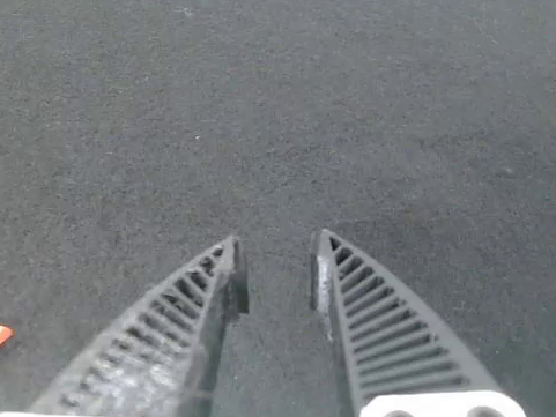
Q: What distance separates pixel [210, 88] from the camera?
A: It's about 9.8 in away.
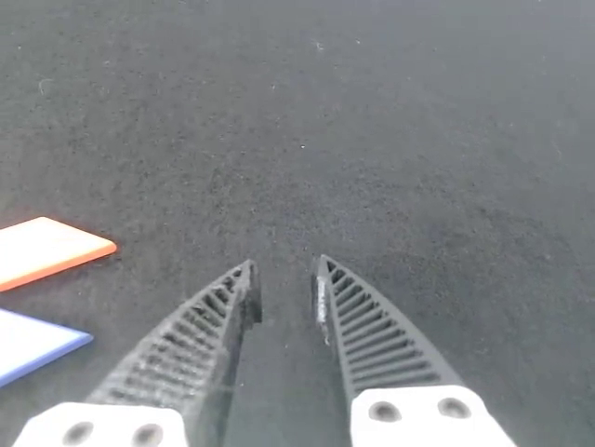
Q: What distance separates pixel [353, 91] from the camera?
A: It's about 9.9 in away.
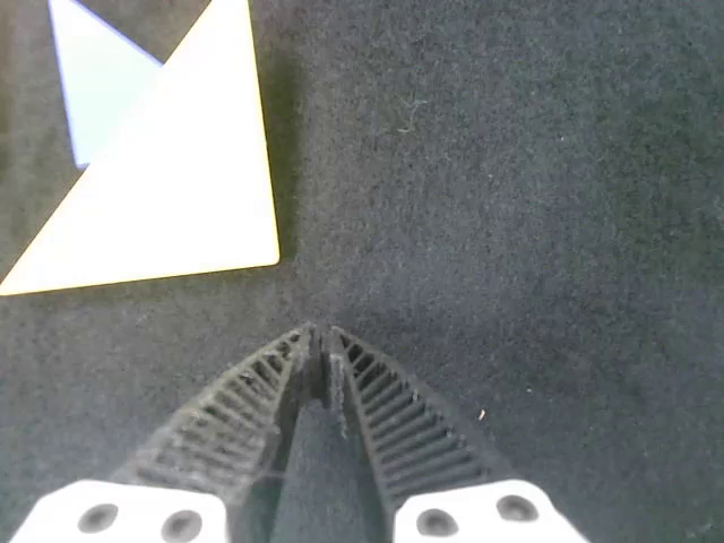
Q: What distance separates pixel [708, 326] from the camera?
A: It's about 6.0 in away.
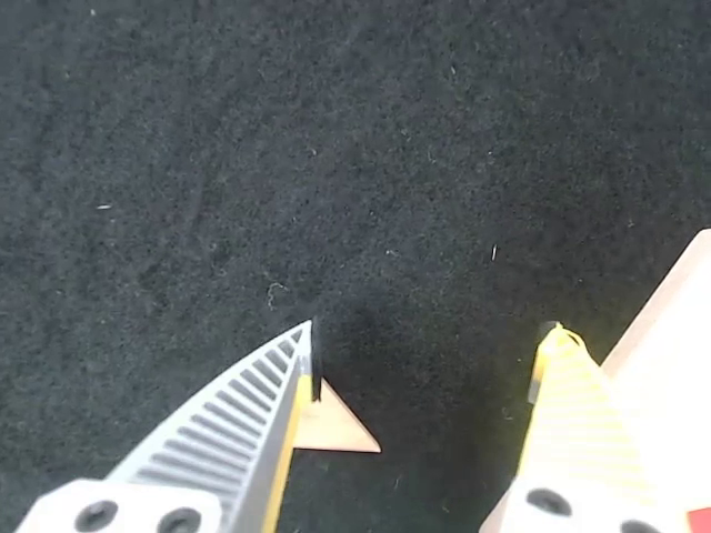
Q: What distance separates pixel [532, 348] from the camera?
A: It's about 6.1 in away.
